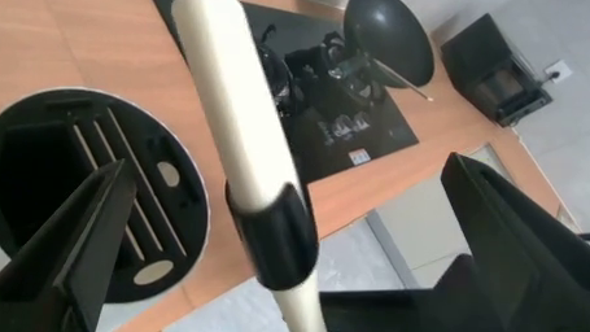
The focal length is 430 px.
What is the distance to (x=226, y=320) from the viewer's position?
1.404m

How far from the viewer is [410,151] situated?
39.74 inches

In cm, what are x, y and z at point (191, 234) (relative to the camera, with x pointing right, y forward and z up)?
(-6.6, 26.3, -4.4)

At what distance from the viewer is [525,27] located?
5.438ft

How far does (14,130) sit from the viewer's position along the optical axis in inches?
8.45

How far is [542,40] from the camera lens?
1.635 m

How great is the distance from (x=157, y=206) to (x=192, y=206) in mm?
26

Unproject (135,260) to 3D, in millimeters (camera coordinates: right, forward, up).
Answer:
(-90, 229, -53)

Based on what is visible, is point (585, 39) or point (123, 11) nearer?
point (123, 11)

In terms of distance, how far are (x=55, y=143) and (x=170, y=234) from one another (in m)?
0.086

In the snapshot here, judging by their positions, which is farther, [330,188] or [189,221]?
[330,188]

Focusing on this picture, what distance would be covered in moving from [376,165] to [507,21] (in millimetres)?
1181

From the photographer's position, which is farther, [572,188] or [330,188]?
[572,188]

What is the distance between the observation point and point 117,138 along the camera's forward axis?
10.15 inches

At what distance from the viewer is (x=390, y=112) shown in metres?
1.019

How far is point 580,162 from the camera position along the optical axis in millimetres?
1663

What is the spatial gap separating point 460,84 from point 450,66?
97 mm
